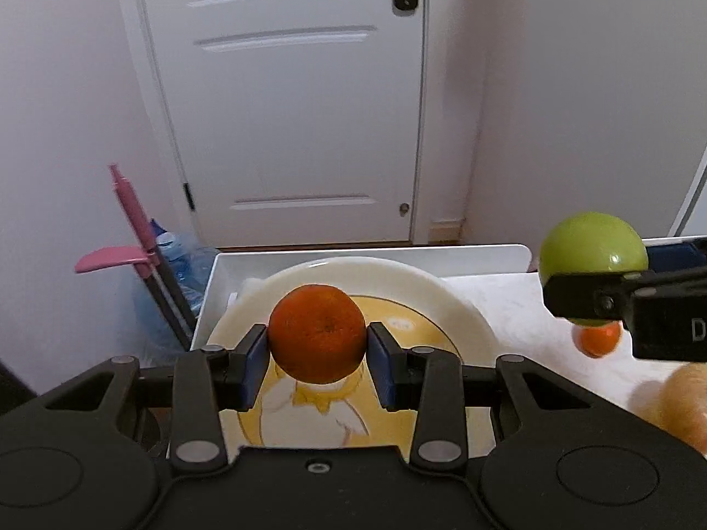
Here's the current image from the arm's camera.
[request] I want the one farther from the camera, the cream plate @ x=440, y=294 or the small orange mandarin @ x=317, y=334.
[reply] cream plate
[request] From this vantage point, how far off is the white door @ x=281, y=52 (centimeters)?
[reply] 103.3
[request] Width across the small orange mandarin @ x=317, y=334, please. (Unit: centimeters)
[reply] 3.4
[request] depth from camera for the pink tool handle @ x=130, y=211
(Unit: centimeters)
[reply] 41.1
